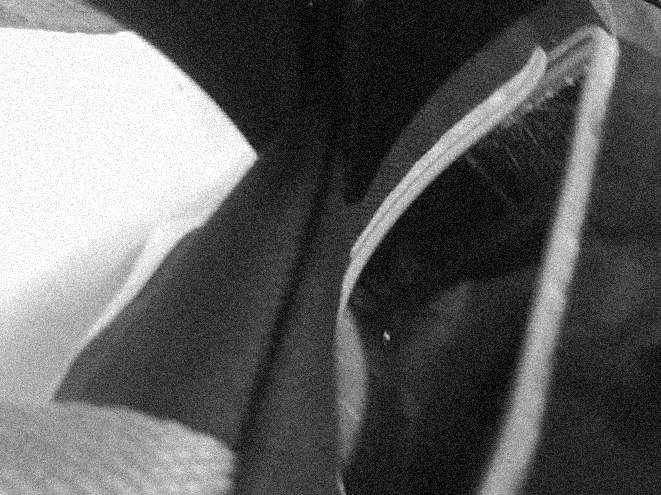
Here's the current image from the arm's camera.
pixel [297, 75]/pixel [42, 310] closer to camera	pixel [297, 75]
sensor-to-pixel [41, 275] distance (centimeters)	24
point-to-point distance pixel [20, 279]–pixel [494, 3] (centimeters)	22
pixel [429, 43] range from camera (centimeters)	7
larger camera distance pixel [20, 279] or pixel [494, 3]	pixel [20, 279]
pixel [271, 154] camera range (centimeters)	10
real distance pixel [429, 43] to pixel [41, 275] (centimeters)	21
